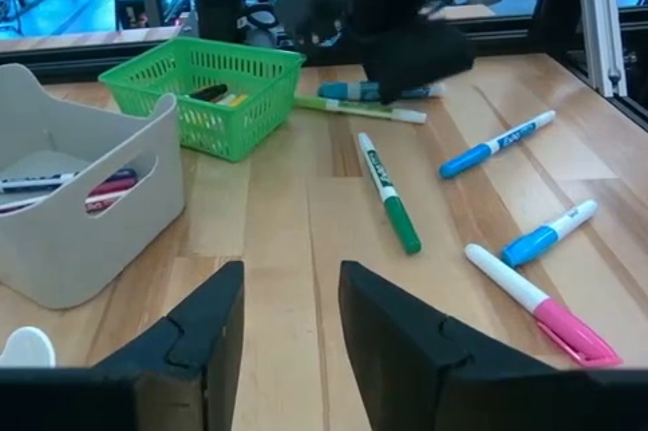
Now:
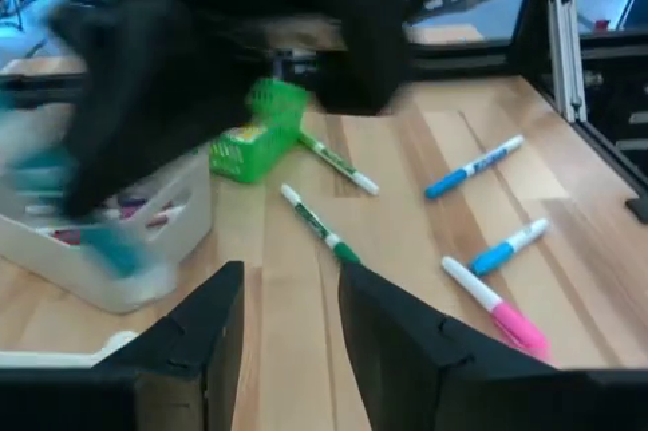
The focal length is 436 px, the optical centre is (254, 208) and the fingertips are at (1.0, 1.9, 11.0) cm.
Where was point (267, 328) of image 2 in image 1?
[249, 324]
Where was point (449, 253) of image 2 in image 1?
[473, 240]
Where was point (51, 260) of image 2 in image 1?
out of view
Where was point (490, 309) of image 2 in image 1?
[530, 306]
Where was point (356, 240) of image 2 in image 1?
[358, 225]
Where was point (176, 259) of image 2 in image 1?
[136, 244]
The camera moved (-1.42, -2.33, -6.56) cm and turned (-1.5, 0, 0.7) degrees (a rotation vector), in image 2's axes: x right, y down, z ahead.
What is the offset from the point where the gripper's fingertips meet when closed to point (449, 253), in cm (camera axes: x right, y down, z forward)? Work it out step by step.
In image 1: (473, 240)
Lens distortion: small
With the camera's turn undone = (473, 240) rotated by (1.5, 0, -0.7) degrees = (473, 226)
Parallax in y = 226 - 253 = -27 px
Pixels from centre = 226 - 208 = 18 px
Depth = (focal length * move down - pixels from centre * move ahead) / parallax = (436 * (-2.33) - 18 * (-6.56)) / (-27) = (-1015.88 - (-118.08)) / (-27) = -897.8 / (-27) = 33.3 cm
Right of the camera = (x - centre x) * depth / focal length = (449 - 254) * 33.3 / 436 = 14.9 cm
Down from the camera = (y - centre y) * depth / focal length = (253 - 208) * 33.3 / 436 = 3.4 cm
From the fingertips = (right, down, depth) - fingertips = (14.9, 3.4, 33.3) - (1.0, 1.9, 11.0) = (13.9, 1.5, 22.3) cm
If I closed now, would that point be between the fingertips? no
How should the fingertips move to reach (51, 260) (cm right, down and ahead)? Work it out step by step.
In image 1: out of view, so can't triangulate
Depth: about 30.5 cm
Right of the camera = (x - centre x) * depth / focal length = (51 - 254) * 30.5 / 436 = -14.2 cm
Down from the camera = (y - centre y) * depth / focal length = (260 - 208) * 30.5 / 436 = 3.6 cm
From the fingertips = (right, down, depth) - fingertips = (-14.2, 3.6, 30.5) - (1.0, 1.9, 11.0) = (-15.2, 1.7, 19.5) cm
If I closed now, would that point be between the fingertips? no
